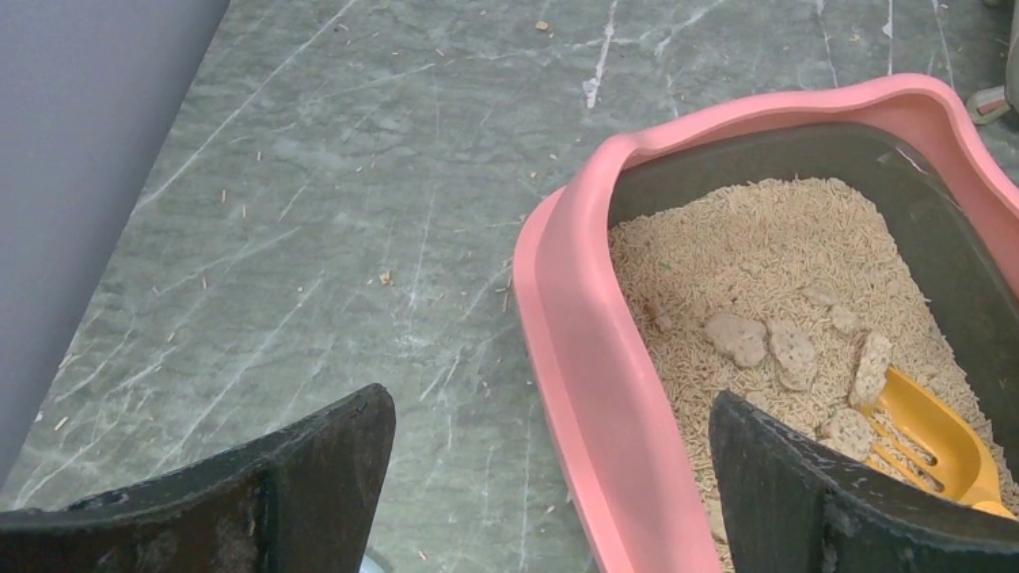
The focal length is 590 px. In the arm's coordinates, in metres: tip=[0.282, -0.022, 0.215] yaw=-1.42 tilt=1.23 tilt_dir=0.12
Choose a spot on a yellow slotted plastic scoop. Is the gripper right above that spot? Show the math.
Yellow slotted plastic scoop: pixel (965, 471)
Where the gripper would land: (529, 478)
Gap right in the image ≈ 0.241 m
Gap up in the image ≈ 0.005 m
Image right, in the arm's axes = (cos(yaw), sin(yaw)) = (cos(-1.42), sin(-1.42)) = (0.150, -0.989)
Image up, in the arm's axes = (-sin(yaw), cos(yaw)) = (0.989, 0.150)
Move = gap right × image right + gap up × image up = 0.241 × (0.150, -0.989) + 0.005 × (0.989, 0.150) = (0.041, -0.238) m
New position = tip + move = (0.282, -0.022) + (0.041, -0.238) = (0.323, -0.260) m
Length of the move = √(0.041² + (-0.238)²) = 0.242 m
Lined up (within 0.02 m)? 0.242 ≥ 0.02, so no
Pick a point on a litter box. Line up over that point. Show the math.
Litter box: pixel (881, 135)
Where the gripper would land: (529, 478)
Gap right in the image ≈ 0.203 m
Gap up in the image ≈ 0.200 m
Image right, in the arm's axes = (cos(yaw), sin(yaw)) = (cos(-1.42), sin(-1.42)) = (0.150, -0.989)
Image up, in the arm's axes = (-sin(yaw), cos(yaw)) = (0.989, 0.150)
Move = gap right × image right + gap up × image up = 0.203 × (0.150, -0.989) + 0.200 × (0.989, 0.150) = (0.228, -0.171) m
New position = tip + move = (0.282, -0.022) + (0.228, -0.171) = (0.510, -0.193) m
Length of the move = √(0.228² + (-0.171)²) = 0.285 m
Lined up before the move (within 0.02 m)? 0.285 ≥ 0.02, so no
